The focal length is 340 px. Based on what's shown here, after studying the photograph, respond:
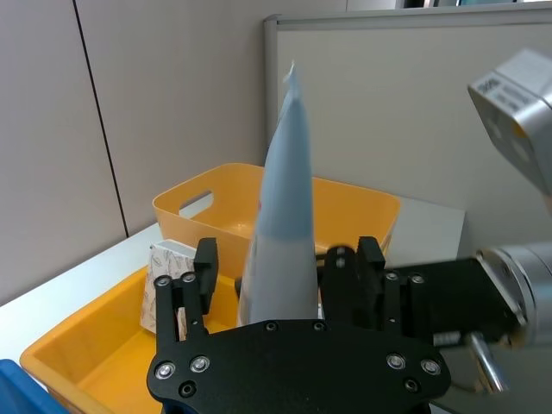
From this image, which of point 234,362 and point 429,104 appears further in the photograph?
point 429,104

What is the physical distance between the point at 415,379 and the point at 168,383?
77 millimetres

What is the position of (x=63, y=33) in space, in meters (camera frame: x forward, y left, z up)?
(0.406, 0.256, 0.211)

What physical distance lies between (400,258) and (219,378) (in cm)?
49.5

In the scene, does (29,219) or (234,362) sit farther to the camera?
(29,219)

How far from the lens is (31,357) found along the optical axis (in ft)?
0.897

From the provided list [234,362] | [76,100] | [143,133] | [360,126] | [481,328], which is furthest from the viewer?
[360,126]

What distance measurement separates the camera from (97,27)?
17.14 inches

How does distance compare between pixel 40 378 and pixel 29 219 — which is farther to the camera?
pixel 29 219

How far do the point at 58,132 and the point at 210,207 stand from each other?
9.47 inches

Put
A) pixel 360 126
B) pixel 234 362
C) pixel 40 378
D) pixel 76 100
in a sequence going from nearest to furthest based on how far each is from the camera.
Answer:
pixel 234 362, pixel 40 378, pixel 76 100, pixel 360 126

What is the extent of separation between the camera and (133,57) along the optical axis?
0.491 metres

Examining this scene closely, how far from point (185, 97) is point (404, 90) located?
0.409 m

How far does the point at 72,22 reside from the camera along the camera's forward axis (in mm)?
411

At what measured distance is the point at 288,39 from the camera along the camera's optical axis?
2.348 feet

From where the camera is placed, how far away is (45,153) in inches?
16.88

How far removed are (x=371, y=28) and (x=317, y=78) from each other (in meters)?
0.143

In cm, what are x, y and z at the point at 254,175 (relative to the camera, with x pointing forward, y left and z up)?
(56.2, 3.4, 5.3)

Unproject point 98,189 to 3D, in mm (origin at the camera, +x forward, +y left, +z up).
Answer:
(517, 270, 28)

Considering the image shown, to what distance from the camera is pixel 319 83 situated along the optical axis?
0.724m

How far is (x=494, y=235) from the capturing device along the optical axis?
26.11 inches

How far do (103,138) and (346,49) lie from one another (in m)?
0.476

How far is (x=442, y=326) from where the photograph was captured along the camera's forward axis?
17.7cm
